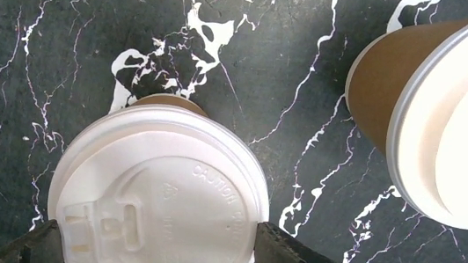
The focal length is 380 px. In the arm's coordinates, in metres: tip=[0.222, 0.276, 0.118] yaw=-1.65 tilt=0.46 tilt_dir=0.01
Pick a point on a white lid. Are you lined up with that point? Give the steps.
White lid: pixel (157, 220)
Going straight down, the gripper lands at: (158, 229)
Offset right in the image ≈ 0.000 m
Offset up in the image ≈ 0.007 m
Image right, in the arm's axes = (cos(yaw), sin(yaw)) = (cos(-1.65), sin(-1.65)) = (-0.079, -0.997)
Image up, in the arm's axes = (-sin(yaw), cos(yaw)) = (0.997, -0.079)
Move = offset right × image right + offset up × image up = 0.000 × (-0.079, -0.997) + 0.007 × (0.997, -0.079) = (0.007, -0.001) m
Goal = tip + move = (0.222, 0.276) + (0.007, -0.001) = (0.229, 0.275) m
Length of the move = √(0.007² + (-0.001)²) = 0.007 m
Lined up (within 0.02 m)? 0.007 < 0.02, so yes
